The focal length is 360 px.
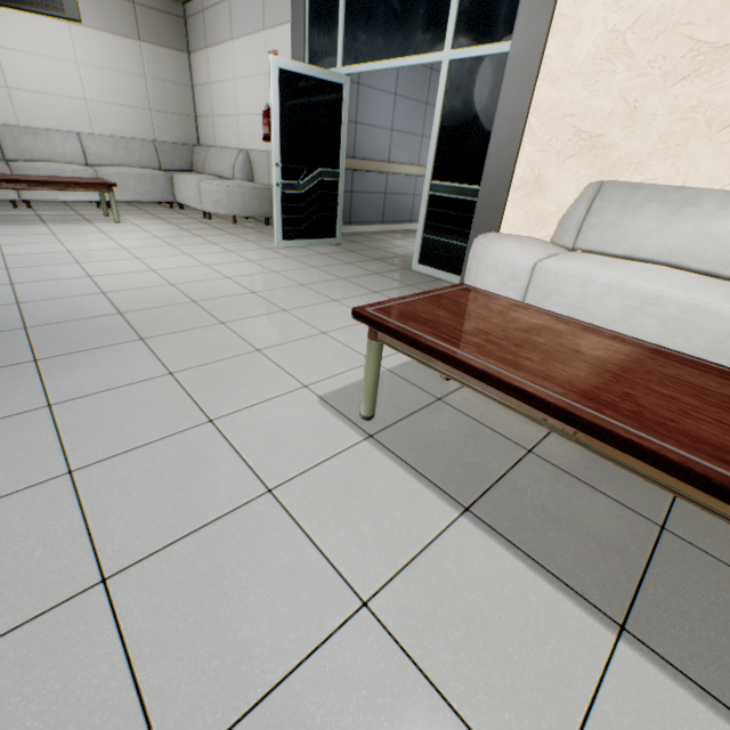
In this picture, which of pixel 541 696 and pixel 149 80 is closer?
pixel 541 696

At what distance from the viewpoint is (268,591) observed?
1000mm

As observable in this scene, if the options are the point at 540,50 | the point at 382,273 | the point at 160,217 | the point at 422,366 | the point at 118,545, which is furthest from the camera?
the point at 160,217

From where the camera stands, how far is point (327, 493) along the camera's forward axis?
4.31ft

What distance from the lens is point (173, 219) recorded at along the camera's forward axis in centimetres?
598

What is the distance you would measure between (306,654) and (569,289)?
7.71 ft

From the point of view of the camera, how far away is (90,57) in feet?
19.9

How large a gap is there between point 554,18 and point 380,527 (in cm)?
375

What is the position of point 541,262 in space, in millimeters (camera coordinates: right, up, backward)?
(1168, 677, -2420)

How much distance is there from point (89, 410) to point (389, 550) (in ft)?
4.65

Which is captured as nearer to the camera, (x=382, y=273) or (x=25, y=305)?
(x=25, y=305)

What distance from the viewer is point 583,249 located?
273 cm

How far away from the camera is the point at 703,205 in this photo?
2.29m

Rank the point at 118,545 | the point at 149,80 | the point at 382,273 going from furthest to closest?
the point at 149,80, the point at 382,273, the point at 118,545

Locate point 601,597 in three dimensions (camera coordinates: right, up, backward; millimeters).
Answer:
(693, -679, -1068)

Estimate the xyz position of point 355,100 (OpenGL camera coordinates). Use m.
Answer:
(-0.15, 3.99, -5.52)

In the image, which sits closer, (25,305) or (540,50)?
(25,305)

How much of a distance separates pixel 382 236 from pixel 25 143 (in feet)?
19.2

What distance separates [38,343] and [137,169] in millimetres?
6009

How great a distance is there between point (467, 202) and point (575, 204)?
117 centimetres

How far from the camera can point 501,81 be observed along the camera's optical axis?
3182 millimetres

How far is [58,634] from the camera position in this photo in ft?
2.85

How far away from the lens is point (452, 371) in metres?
1.27
